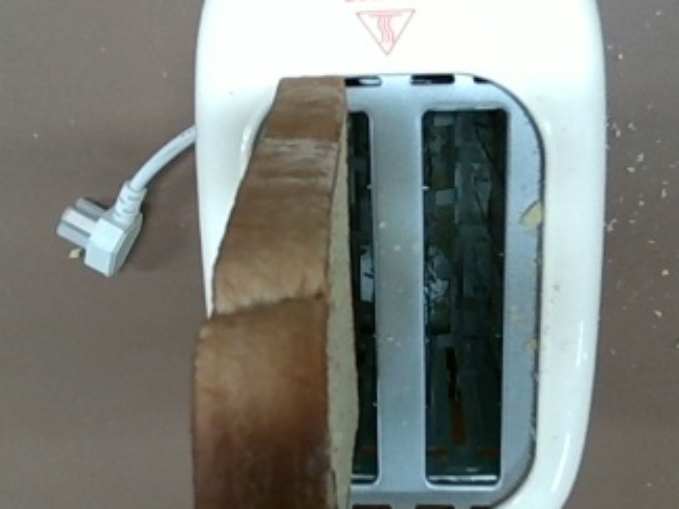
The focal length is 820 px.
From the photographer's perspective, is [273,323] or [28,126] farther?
[28,126]

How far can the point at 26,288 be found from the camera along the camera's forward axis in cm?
45.0

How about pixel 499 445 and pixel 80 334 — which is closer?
pixel 499 445

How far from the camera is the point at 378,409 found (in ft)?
0.923

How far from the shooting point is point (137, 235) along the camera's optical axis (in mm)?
434

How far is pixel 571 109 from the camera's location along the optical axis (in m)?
0.240

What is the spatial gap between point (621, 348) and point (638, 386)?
0.024m

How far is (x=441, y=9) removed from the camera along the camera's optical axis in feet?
0.760

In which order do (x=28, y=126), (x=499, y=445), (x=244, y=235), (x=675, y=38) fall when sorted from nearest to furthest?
(x=244, y=235), (x=499, y=445), (x=675, y=38), (x=28, y=126)

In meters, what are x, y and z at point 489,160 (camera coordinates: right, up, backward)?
(0.048, 0.030, -0.258)

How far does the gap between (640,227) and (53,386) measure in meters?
0.333

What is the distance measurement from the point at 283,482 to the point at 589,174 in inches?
6.61

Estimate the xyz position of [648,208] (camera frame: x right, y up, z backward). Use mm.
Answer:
(155, 23, -407)

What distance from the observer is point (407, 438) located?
28.3 cm

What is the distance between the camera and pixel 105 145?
42.1 centimetres

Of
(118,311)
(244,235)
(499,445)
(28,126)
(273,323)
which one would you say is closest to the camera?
(273,323)

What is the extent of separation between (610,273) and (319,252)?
31.7 cm

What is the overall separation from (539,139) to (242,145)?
9.1 centimetres

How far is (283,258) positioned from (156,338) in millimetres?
334

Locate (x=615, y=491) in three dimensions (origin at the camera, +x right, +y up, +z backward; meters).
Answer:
(0.153, -0.131, -0.458)

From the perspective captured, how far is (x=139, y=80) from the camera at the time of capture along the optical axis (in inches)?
16.10

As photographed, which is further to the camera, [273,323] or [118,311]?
[118,311]

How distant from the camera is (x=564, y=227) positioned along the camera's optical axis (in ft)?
0.821
